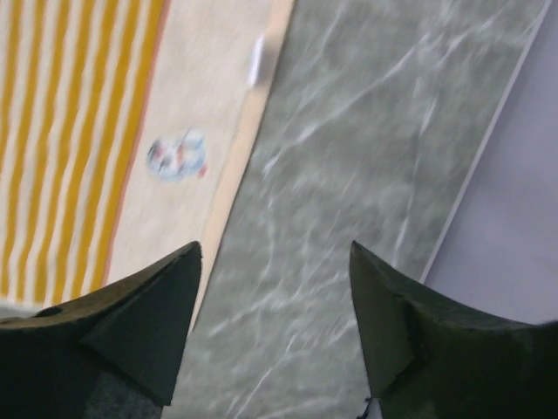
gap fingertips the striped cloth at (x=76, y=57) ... 23.6 cm
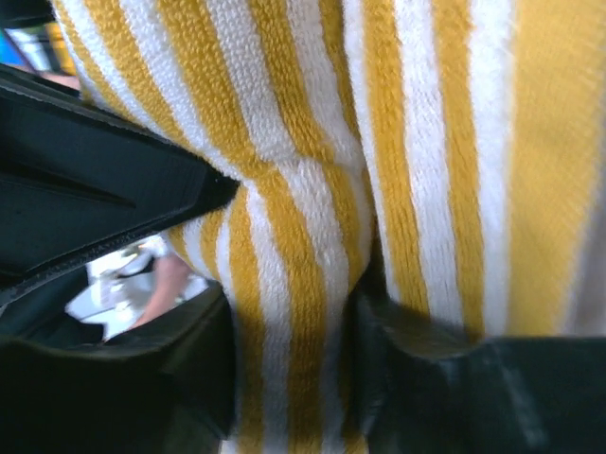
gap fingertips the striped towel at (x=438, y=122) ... 8.6 cm
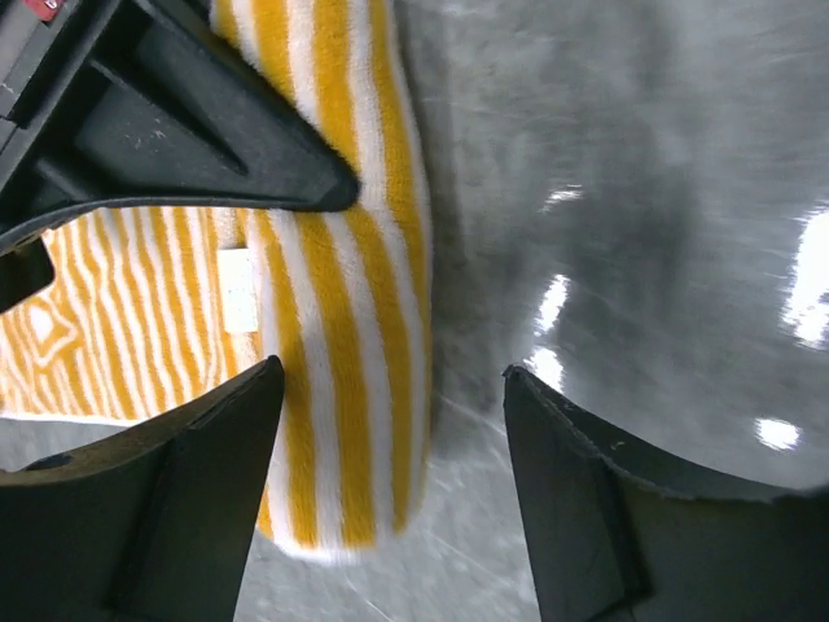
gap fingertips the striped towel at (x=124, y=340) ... 20.3 cm
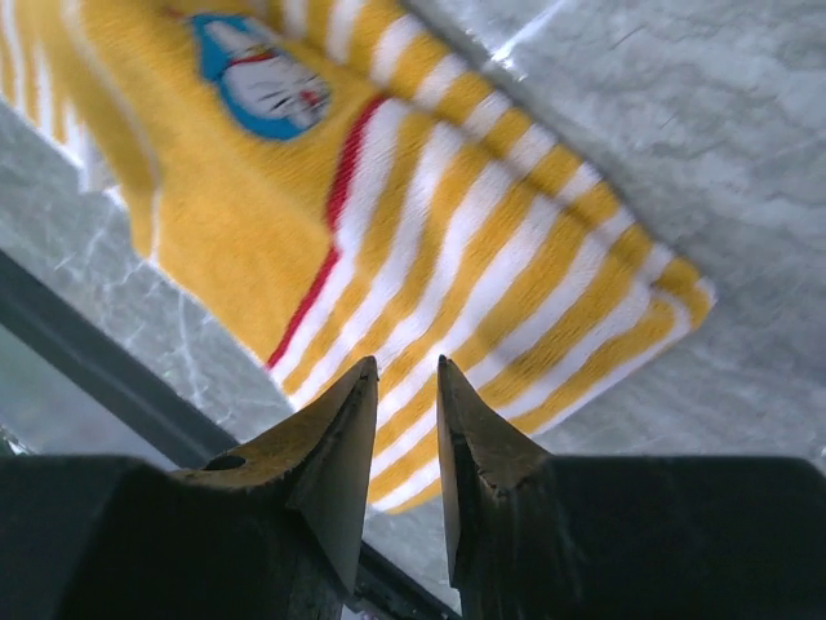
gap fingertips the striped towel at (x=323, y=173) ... 6.1 cm
